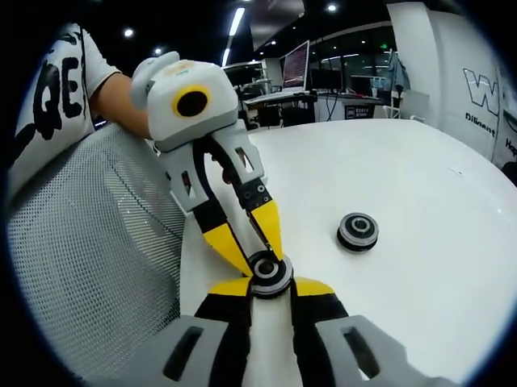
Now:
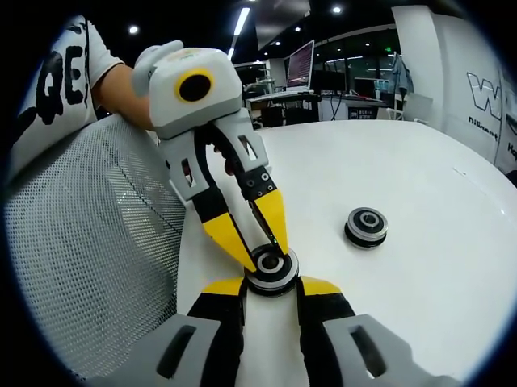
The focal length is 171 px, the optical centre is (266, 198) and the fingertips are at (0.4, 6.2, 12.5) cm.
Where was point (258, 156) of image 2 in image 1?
[255, 168]
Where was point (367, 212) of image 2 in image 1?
[358, 217]
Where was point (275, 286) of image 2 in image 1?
[271, 289]
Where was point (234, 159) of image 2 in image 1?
[231, 170]
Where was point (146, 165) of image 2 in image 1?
[144, 171]
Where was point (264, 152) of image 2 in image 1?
[260, 164]
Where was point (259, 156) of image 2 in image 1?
[256, 167]
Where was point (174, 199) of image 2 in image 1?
[172, 204]
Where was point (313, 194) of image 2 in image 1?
[307, 199]
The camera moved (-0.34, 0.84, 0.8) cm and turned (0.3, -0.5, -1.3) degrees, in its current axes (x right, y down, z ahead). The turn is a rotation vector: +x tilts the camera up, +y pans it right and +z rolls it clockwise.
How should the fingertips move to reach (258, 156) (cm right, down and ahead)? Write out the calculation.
In image 1: (255, 168)
Lens distortion: small
Without the rotation = (255, 168) rotated by (-0.3, 0.5, 1.3) degrees = (257, 169)
Parallax in y = 169 − 156 = 13 px
Pixels from centre = 169 − 198 = -29 px
Depth = (focal length × move down − pixels from centre × move ahead) ÷ parallax = (171 × 0.84 − (-29) × 0.8) ÷ 13 = (143.64 − (-23.2)) ÷ 13 = 166.84 ÷ 13 = 12.8 cm
Right of the camera = (x − centre x) × depth ÷ focal length = (258 − 266) × 12.8 ÷ 171 = -0.6 cm
Down from the camera = (y − centre y) × depth ÷ focal length = (156 − 198) × 12.8 ÷ 171 = -3.1 cm
From the fingertips = (right, down, depth) − fingertips = (-0.6, -3.1, 12.8) − (0.4, 6.2, 12.5) = (-1.0, -9.3, 0.3) cm
Between the fingers? no
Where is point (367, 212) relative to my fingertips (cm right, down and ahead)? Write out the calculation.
In image 1: (358, 217)
Lens distortion: too large to triangulate
Depth by eye ≈ 14.6 cm
Right of the camera ≈ 9.9 cm
Down from the camera ≈ 1.4 cm
From the fingertips = (right, down, depth) − fingertips = (9.9, 1.4, 14.6) − (0.4, 6.2, 12.5) = (9.5, -4.8, 2.1) cm
Between the fingers? no
